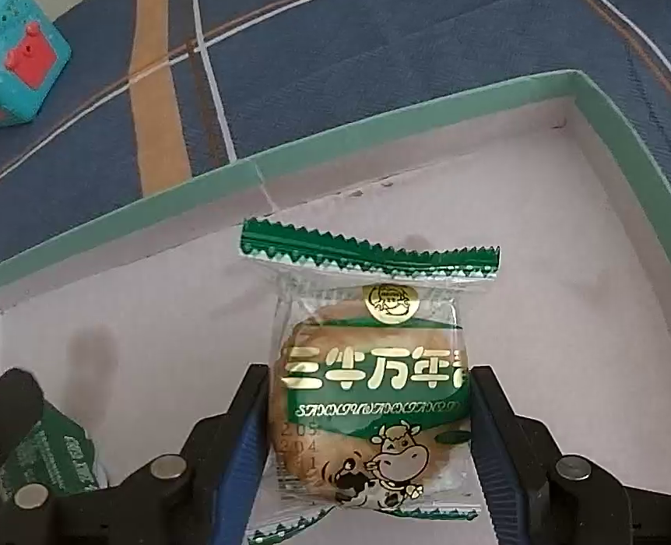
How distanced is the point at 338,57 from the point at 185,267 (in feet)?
0.38

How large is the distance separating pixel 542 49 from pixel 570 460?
0.18 metres

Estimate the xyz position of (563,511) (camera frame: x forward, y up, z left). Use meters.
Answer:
(0.066, -0.041, -0.037)

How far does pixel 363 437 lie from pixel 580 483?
0.05 meters

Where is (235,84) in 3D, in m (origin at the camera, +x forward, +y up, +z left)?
(0.215, 0.090, 0.049)

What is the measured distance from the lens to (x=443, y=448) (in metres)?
0.10

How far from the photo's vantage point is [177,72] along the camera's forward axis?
23.0 centimetres

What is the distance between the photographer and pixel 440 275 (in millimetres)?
108

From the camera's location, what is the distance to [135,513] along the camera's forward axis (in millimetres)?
64

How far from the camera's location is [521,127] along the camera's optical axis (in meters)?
0.16

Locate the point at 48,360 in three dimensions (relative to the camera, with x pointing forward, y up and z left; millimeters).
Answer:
(186, -41, 130)

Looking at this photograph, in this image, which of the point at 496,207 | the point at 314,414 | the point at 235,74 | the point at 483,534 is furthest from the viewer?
the point at 235,74

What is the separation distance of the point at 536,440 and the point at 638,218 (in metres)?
0.10

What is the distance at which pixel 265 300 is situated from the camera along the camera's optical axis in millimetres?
171

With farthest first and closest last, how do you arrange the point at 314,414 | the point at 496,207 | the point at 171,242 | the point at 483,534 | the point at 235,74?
the point at 235,74
the point at 171,242
the point at 496,207
the point at 483,534
the point at 314,414

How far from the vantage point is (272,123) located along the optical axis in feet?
0.66

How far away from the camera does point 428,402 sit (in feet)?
0.33

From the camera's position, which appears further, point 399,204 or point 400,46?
point 400,46

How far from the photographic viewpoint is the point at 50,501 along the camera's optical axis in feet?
0.22

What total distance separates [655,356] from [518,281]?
54 millimetres

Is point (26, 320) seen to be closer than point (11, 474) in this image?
No

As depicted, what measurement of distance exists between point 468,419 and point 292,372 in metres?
0.04

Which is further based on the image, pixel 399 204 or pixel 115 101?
pixel 115 101
